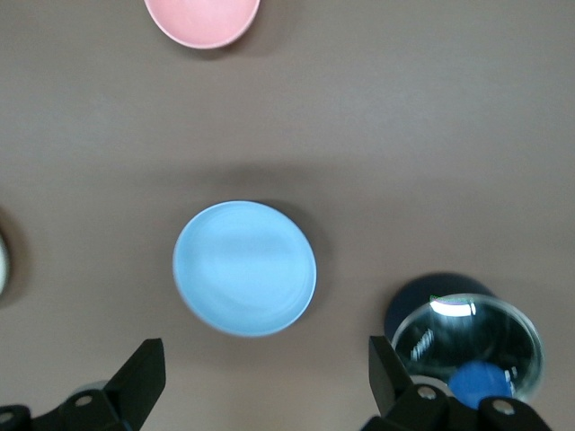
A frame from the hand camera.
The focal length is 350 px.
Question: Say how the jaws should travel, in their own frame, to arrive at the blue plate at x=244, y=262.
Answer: 5.0 cm left, then 4.3 cm down, then 32.7 cm forward

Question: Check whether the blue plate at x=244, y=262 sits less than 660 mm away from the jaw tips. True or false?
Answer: true

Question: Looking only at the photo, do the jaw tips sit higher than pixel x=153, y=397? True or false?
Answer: true

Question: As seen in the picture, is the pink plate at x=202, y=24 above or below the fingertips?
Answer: above

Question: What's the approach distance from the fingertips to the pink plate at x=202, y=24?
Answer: 29.5 cm

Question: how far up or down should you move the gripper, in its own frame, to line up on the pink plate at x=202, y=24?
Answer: 26.5 cm up

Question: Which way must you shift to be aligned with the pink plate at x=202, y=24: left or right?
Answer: left

